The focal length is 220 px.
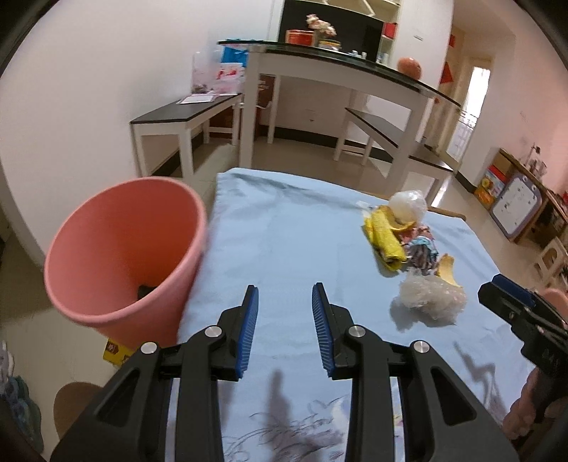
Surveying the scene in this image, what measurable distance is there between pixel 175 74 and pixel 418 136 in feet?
6.81

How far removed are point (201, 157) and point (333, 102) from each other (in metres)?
1.18

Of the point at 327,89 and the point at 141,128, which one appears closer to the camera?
the point at 141,128

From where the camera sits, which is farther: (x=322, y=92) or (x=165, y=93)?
(x=322, y=92)

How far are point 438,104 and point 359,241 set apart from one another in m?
3.56

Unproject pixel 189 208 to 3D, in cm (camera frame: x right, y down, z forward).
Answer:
(-11.9, -3.3, 25.4)

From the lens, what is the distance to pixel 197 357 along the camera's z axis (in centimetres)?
6.2

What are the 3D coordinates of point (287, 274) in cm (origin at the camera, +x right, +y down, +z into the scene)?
(0.3, 4.2, 23.1)

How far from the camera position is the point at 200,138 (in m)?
1.56

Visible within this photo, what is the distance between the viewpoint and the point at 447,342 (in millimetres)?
179

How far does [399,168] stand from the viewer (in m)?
0.77

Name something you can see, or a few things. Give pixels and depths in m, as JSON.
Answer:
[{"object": "pink plastic bin", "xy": [120, 248], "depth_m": 0.290}]

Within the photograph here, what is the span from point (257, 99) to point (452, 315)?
179.3 centimetres

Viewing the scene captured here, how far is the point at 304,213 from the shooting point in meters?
0.31

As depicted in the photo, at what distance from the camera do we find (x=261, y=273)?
226 mm

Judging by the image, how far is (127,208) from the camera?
27.0cm

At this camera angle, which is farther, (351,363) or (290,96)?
(290,96)

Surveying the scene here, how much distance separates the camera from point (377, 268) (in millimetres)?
256
